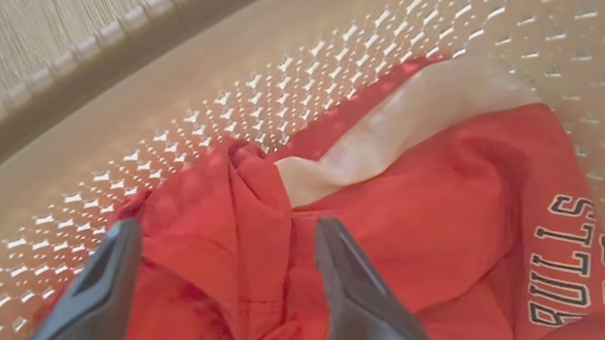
more distant of pixel (x=519, y=156) / pixel (x=210, y=326): pixel (x=519, y=156)
camera range to pixel (x=447, y=259) (centimetres): 20.4
lens-to-pixel (x=435, y=239) distance (centimetres): 20.2
